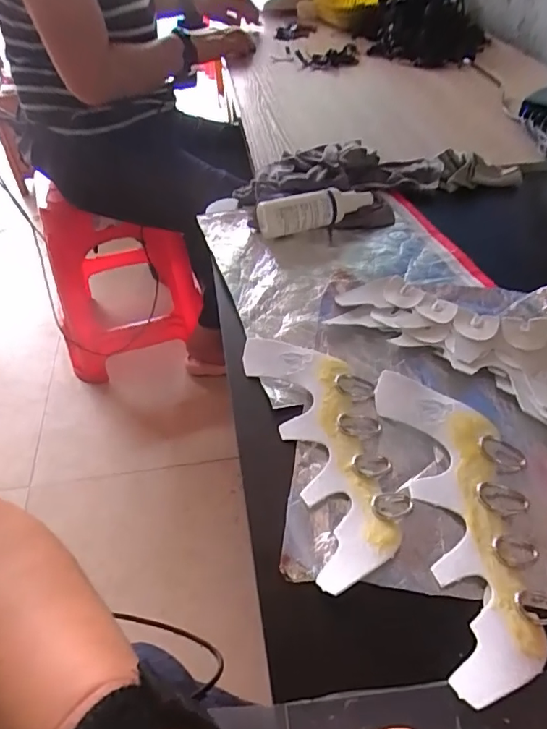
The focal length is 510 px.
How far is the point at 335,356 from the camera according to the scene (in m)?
0.422

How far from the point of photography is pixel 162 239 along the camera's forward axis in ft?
3.965

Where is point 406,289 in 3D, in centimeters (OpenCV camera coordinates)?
(12.2, -6.8, 46.5)

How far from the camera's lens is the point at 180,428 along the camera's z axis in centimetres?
128.7

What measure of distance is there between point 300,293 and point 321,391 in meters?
0.136

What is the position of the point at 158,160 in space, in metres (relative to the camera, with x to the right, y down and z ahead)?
(-0.251, -0.447, 1.115)

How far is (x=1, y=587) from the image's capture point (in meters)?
0.208

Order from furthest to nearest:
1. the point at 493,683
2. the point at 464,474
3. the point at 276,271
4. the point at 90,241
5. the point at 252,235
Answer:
the point at 90,241 > the point at 252,235 > the point at 276,271 > the point at 464,474 > the point at 493,683

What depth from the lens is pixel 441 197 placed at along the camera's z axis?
2.064 feet

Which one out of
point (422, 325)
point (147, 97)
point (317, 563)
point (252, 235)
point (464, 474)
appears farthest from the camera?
point (147, 97)

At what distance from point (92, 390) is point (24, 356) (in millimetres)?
259

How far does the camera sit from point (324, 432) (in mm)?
367

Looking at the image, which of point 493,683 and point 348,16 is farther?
point 348,16

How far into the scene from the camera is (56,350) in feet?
4.861

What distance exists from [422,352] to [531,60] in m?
1.026

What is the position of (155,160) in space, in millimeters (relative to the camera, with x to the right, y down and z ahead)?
(-257, -444, 1107)

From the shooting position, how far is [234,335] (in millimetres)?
449

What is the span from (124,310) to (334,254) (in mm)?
1297

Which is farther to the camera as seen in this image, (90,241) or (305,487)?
(90,241)

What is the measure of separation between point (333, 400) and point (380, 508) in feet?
0.304

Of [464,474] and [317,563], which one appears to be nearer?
[317,563]

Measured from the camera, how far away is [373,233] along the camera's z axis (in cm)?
56.9

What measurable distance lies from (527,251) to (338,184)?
1.074 feet
